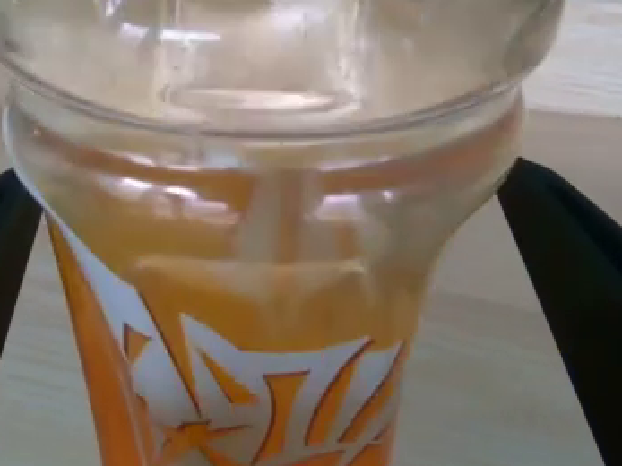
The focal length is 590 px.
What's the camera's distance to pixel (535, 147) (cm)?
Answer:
Depth: 39.1 cm.
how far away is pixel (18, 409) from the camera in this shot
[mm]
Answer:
Approximately 204 mm.
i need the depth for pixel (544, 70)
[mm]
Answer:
That's 421 mm.
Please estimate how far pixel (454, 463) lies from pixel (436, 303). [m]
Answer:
It's about 0.073 m.
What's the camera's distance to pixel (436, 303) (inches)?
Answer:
Approximately 10.4 in.
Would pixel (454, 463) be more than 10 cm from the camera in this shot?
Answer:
yes
